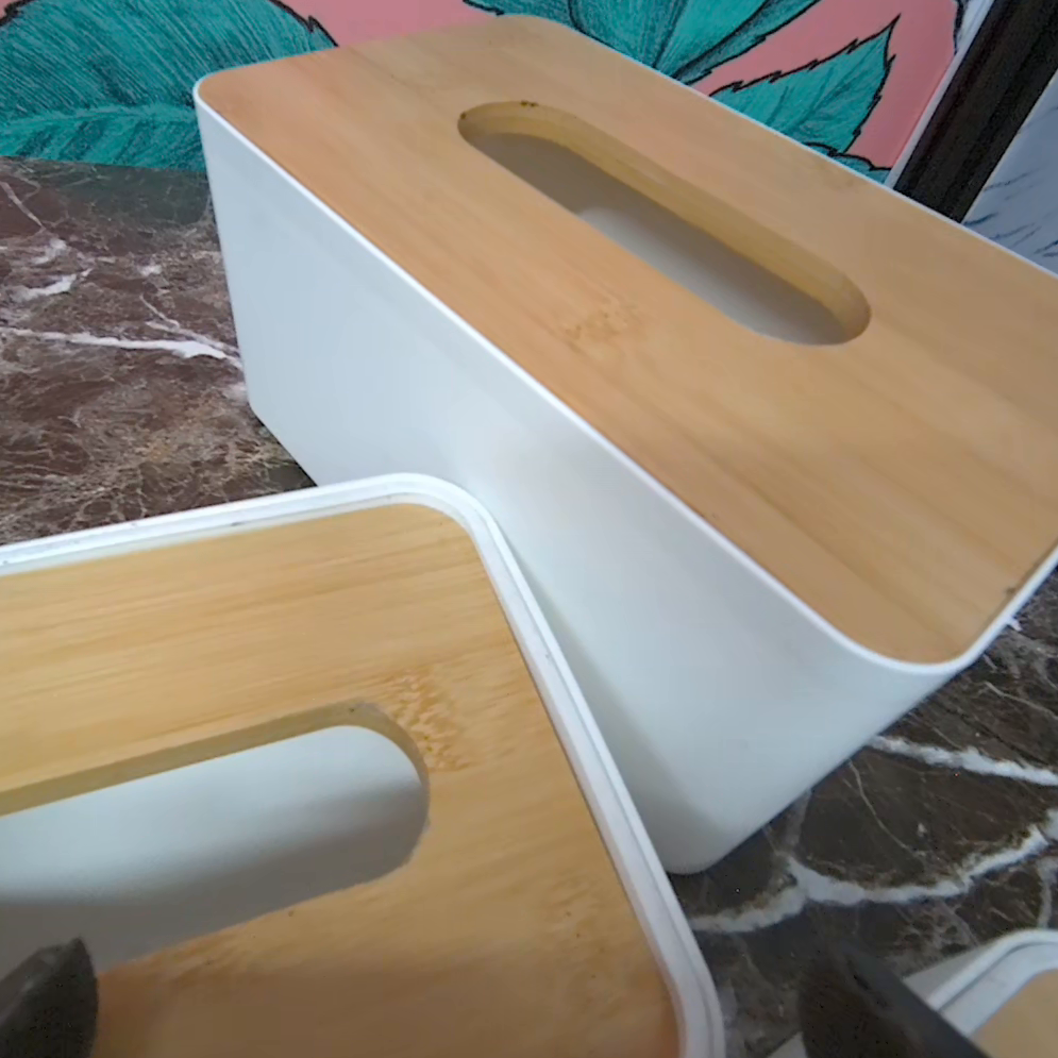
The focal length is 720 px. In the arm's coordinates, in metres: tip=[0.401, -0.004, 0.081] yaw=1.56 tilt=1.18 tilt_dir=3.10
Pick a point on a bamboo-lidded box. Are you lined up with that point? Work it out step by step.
Bamboo-lidded box: at (93, 744)
Going straight down, the gripper lands at: (439, 998)
Gap right in the image ≈ -0.058 m
Gap up in the image ≈ 0.033 m
Image right, in the arm's axes = (cos(yaw), sin(yaw)) = (cos(1.56), sin(1.56)) = (0.011, 1.000)
Image up, in the arm's axes = (-sin(yaw), cos(yaw)) = (-1.000, 0.011)
Move = gap right × image right + gap up × image up = -0.058 × (0.011, 1.000) + 0.033 × (-1.000, 0.011) = (-0.034, -0.058) m
New position = tip + move = (0.401, -0.004) + (-0.034, -0.058) = (0.367, -0.062) m
Distance to move = √((-0.034)² + (-0.058)²) = 0.067 m
Lined up (within 0.02 m)? 0.067 ≥ 0.02, so no
